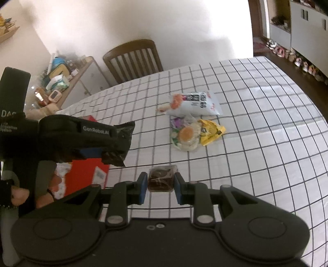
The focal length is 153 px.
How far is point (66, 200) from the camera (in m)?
0.066
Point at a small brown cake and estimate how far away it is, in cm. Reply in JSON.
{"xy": [161, 180], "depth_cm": 12.6}
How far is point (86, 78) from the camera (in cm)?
89.3
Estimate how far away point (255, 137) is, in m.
0.266
